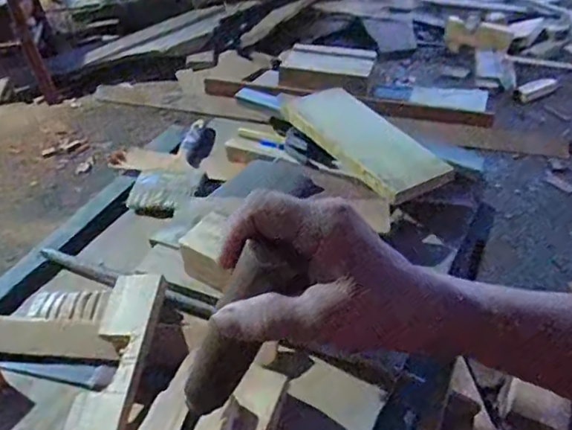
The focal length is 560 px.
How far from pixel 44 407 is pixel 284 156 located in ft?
1.423

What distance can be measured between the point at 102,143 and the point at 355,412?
191.3cm

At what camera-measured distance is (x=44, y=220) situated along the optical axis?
179.3 centimetres

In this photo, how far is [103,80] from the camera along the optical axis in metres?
2.616

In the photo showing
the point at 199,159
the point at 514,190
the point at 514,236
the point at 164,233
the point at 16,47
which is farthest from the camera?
the point at 16,47

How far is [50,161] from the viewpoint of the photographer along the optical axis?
216.3 cm

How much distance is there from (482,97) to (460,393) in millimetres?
531

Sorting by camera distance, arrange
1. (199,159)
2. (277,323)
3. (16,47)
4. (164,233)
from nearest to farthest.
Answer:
(277,323) → (164,233) → (199,159) → (16,47)

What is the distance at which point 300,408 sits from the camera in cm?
51.7

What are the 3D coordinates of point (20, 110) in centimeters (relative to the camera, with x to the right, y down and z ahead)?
(-118.1, -46.4, 249.4)

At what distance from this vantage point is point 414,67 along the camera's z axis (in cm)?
263.2

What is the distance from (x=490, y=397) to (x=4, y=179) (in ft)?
6.636

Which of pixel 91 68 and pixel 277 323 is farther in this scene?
pixel 91 68

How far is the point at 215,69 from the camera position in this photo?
8.941 feet

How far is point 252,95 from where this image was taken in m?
0.880

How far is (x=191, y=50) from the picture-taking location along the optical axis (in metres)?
2.678

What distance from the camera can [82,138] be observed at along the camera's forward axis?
2.278 m

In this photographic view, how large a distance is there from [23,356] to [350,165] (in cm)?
44.1

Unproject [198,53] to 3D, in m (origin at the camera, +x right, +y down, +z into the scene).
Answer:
(-0.417, -0.769, 2.681)

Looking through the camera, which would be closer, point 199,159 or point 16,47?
point 199,159

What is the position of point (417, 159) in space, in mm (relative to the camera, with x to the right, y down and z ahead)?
(179, -75, 763)

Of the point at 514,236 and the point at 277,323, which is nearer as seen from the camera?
the point at 277,323

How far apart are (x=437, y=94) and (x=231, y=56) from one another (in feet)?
6.581
